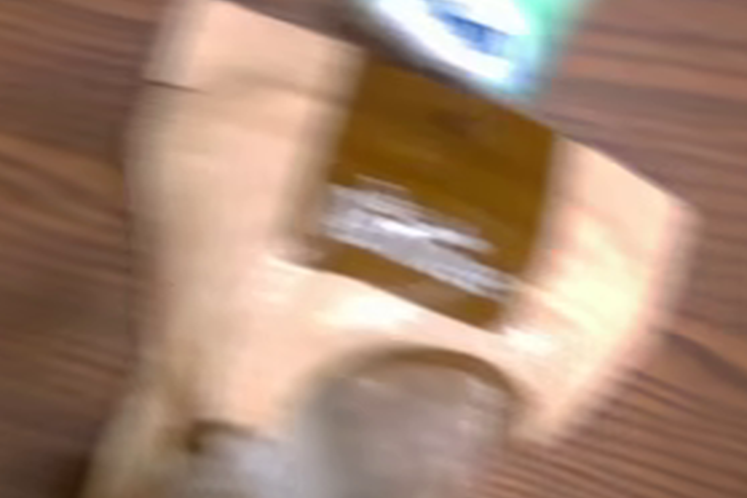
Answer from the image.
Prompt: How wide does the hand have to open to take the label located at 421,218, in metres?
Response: About 0.059 m.

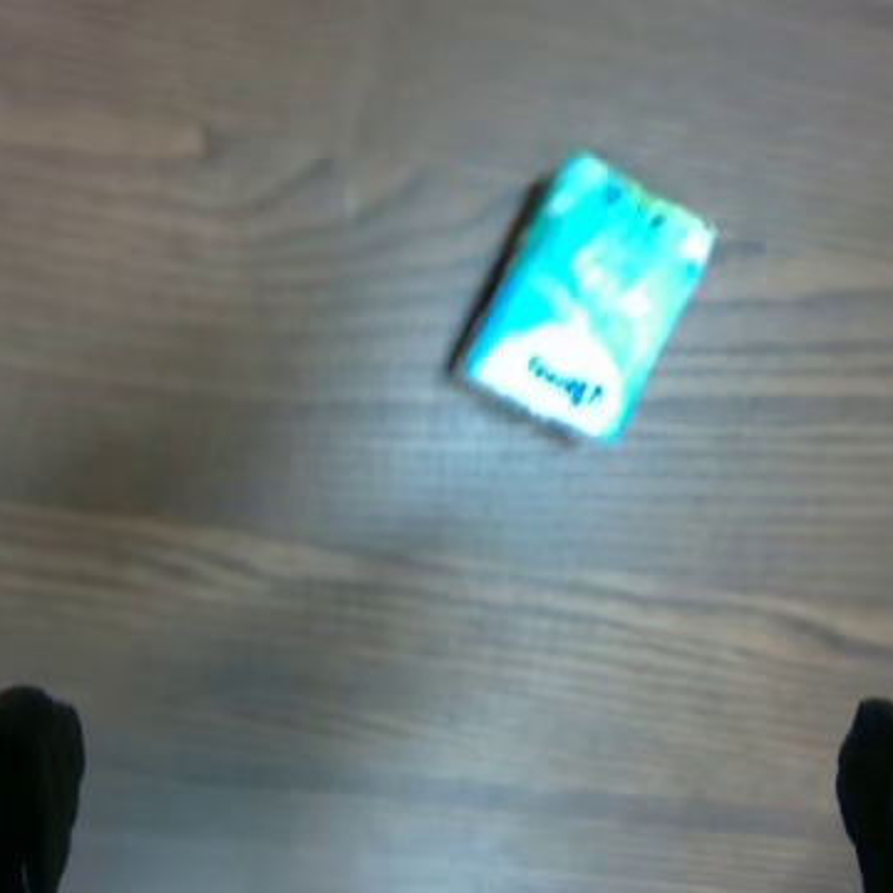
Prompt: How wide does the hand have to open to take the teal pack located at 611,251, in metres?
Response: About 0.051 m.

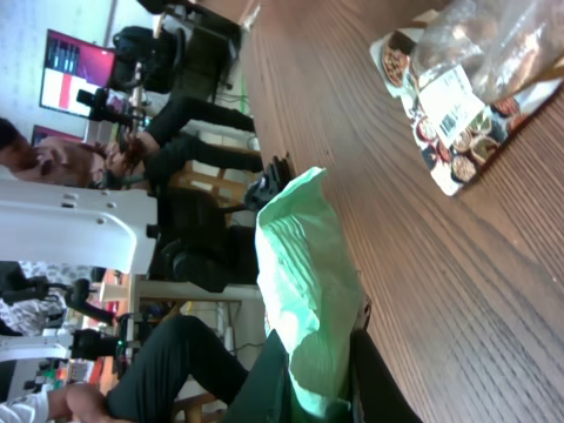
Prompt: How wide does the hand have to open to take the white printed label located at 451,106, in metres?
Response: About 0.035 m.

